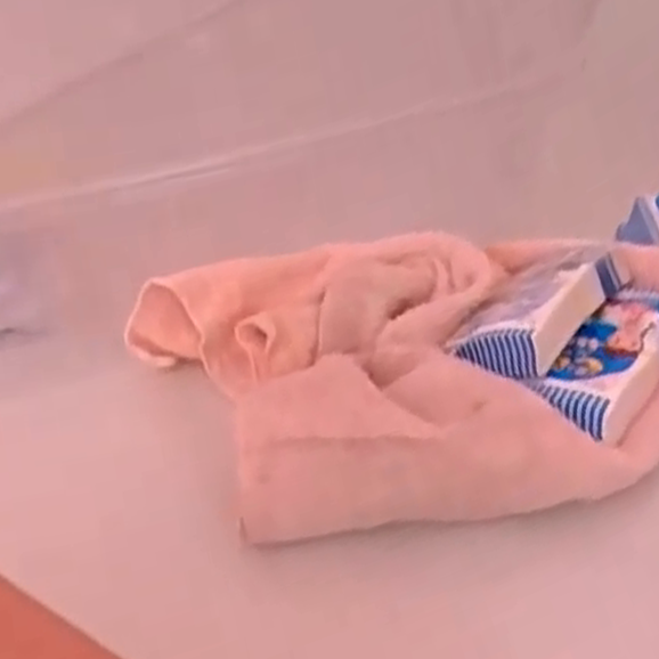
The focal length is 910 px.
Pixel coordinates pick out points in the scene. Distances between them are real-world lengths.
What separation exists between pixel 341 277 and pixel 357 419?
11.8cm

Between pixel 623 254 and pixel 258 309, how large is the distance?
20.1 centimetres

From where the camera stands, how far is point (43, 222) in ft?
1.479

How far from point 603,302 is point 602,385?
64mm

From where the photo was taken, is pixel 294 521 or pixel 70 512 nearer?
pixel 294 521

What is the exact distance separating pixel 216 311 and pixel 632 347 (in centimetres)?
21.8

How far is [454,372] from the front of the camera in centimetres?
42.4

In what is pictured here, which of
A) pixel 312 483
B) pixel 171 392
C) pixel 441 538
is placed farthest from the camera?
pixel 171 392

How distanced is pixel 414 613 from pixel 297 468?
0.102 m

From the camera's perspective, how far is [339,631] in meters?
0.455

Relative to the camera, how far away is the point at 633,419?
1.411 ft

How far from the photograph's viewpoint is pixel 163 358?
0.511 meters

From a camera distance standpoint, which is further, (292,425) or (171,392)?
(171,392)

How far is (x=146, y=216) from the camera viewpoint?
19.92 inches

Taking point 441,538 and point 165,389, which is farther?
point 165,389

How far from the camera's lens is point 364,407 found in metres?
0.411

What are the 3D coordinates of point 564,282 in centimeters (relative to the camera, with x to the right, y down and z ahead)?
(12.3, -2.5, 46.6)

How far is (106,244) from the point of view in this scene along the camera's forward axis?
1.726ft

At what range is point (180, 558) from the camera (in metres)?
0.506

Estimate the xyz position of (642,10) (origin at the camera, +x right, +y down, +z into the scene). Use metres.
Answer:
(0.190, -0.194, 0.534)

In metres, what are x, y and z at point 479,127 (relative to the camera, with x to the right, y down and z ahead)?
(0.090, -0.121, 0.538)

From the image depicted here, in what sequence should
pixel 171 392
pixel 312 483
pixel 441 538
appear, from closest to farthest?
1. pixel 312 483
2. pixel 441 538
3. pixel 171 392

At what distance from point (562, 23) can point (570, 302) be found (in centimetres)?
15.9
